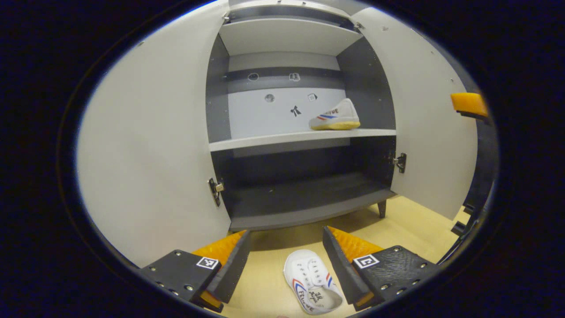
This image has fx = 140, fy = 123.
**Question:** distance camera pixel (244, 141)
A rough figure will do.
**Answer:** That's 25 cm.

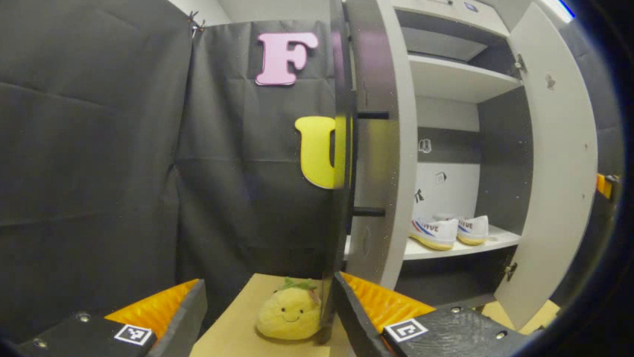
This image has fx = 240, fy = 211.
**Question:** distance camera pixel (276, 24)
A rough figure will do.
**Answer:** That's 101 cm.

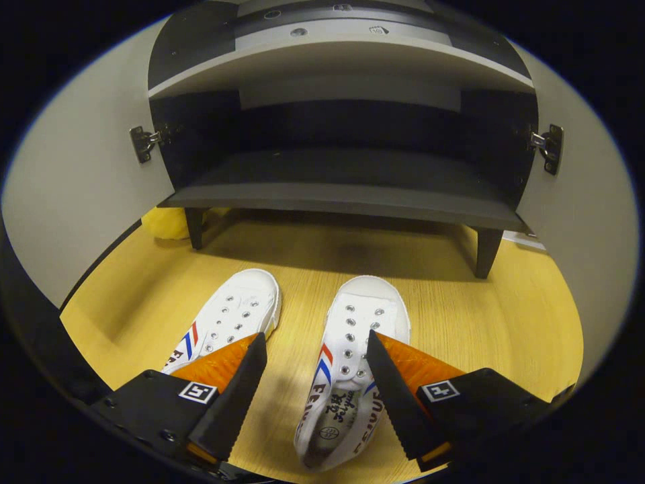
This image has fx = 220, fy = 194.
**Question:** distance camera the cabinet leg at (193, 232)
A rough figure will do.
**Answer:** That's 29 cm.

